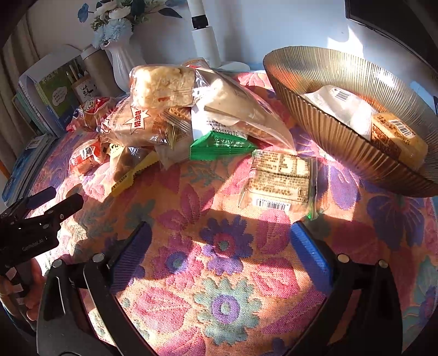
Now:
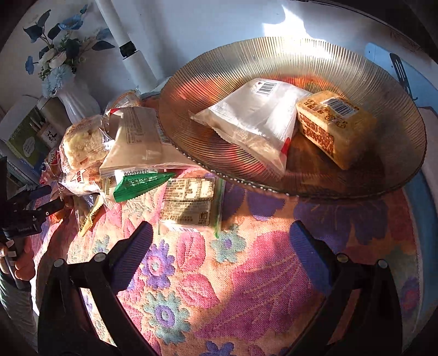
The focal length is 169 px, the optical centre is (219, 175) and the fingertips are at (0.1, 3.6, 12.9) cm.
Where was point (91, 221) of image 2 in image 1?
[132, 180]
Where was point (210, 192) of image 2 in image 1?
[306, 171]
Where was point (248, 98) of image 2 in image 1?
[331, 99]
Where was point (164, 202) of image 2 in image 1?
[255, 171]
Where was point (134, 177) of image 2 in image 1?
[222, 136]
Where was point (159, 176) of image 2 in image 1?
[245, 144]
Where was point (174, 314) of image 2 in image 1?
[240, 307]
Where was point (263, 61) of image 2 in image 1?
[335, 72]
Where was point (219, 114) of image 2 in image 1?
[316, 103]
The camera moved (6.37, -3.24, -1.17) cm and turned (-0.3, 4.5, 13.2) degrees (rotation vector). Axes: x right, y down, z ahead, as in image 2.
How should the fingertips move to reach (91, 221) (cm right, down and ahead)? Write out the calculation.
In image 1: (132, 180)
Lens distortion: too large to triangulate
Estimated depth ≈ 16.6 cm
Right of the camera ≈ -16.3 cm
Down from the camera ≈ 5.9 cm
Offset = (right, down, depth) − fingertips = (-16.3, 5.9, 16.6) − (0.1, 3.6, 12.9) = (-16.4, 2.3, 3.7) cm
Would the fingertips close on that exact spot? no
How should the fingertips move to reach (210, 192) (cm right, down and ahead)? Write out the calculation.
In image 1: (306, 171)
Lens distortion: too large to triangulate
Estimated depth ≈ 13.6 cm
Right of the camera = (x − centre x) × depth ÷ focal length = (210 − 219) × 13.6 ÷ 169 = -0.7 cm
Down from the camera = (y − centre y) × depth ÷ focal length = (192 − 175) × 13.6 ÷ 169 = 1.4 cm
Offset = (right, down, depth) − fingertips = (-0.7, 1.4, 13.6) − (0.1, 3.6, 12.9) = (-0.8, -2.2, 0.7) cm
Would the fingertips close on that exact spot? no
